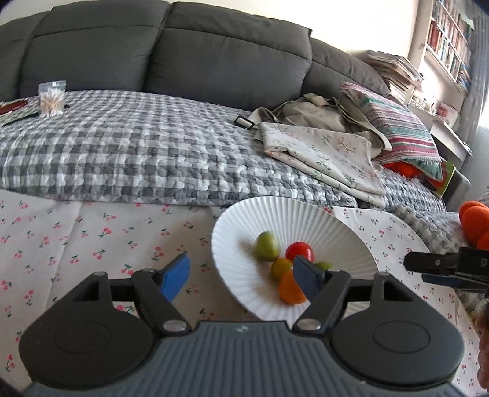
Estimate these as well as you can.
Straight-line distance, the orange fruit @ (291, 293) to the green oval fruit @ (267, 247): 6.6 cm.
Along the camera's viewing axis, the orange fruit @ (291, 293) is 20.5 cm out.
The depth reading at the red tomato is 26.0 cm.
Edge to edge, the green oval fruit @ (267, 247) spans 2.9 cm.
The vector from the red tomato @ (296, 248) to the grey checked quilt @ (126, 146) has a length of 28.0 cm.
